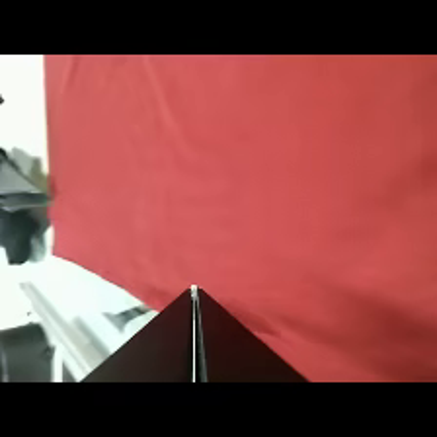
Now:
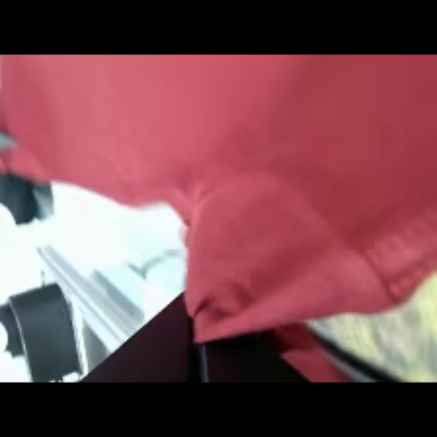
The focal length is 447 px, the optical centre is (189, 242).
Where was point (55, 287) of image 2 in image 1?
[39, 326]
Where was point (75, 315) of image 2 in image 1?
[55, 356]
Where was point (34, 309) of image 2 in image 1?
[18, 345]
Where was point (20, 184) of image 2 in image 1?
[20, 225]
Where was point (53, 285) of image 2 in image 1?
[37, 324]
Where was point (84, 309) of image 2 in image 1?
[67, 353]
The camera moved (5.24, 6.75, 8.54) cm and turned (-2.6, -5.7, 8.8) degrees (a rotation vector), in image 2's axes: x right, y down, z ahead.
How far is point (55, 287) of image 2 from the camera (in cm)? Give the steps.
In image 1: (39, 326)
Lens distortion: small
Without the rotation = (39, 326) rotated by (2.6, 5.7, -8.8) degrees = (100, 321)
Parallax in x = 100 − 55 = 45 px
Pixels from centre = 100 − 189 = -89 px
Depth = (focal length × move right − pixels from centre × move ahead) ÷ parallax = (447 × 5.24 − (-89) × 8.54) ÷ 45 = (2342.28 − (-760.06)) ÷ 45 = 3102.34 ÷ 45 = 68.9 cm
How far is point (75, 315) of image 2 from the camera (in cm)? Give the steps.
In image 1: (55, 356)
Lens distortion: small
Without the rotation = (55, 356) rotated by (2.6, 5.7, -8.8) degrees = (120, 348)
Parallax in x = 120 − 75 = 45 px
Pixels from centre = 120 − 189 = -69 px
Depth = (focal length × move right − pixels from centre × move ahead) ÷ parallax = (447 × 5.24 − (-69) × 8.54) ÷ 45 = (2342.28 − (-589.26)) ÷ 45 = 2931.54 ÷ 45 = 65.1 cm
